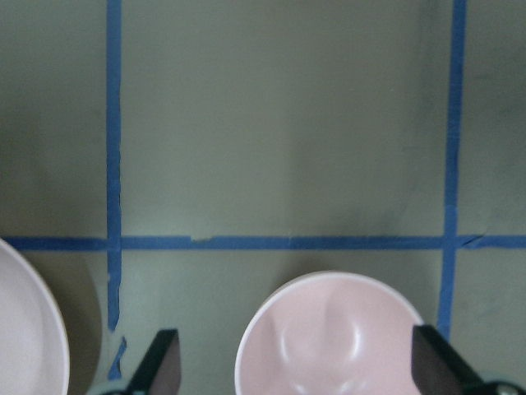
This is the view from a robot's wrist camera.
Prompt: How should I move, left or right, to get my gripper in line with the plate at <331, 332>?
Response: For alignment with the plate at <331, 332>, the direction of travel is right.

Prompt: What is the depth gap between the gripper fingertips and the plate at <331, 332>, along the approach direction only (inches)?
Response: Along where the gripper points, the separation between its tips and the plate at <331, 332> is 4 inches.

